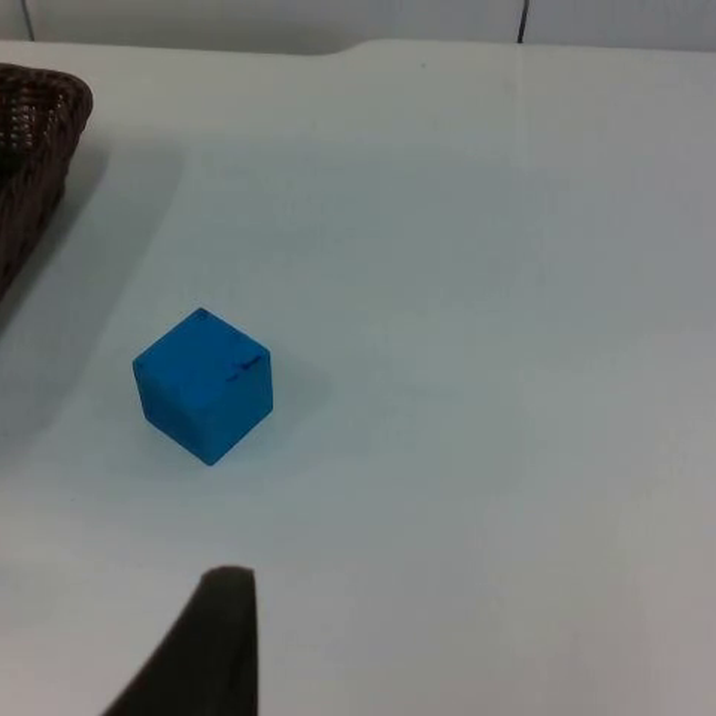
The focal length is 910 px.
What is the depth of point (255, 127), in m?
0.66
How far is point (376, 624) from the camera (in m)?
0.41
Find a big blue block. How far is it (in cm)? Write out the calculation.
Position in the image: (202, 379)
Opposite edges: (163, 337), (249, 430)
Apparent size = √((249 - 163)² + (430 - 337)²) = 127 px
Real size ≈ 6.6 cm
Distance from the camera = focal length · real size / apparent size = 910 · 6.6 / 127 = 47.3 cm
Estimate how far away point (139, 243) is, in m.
0.58
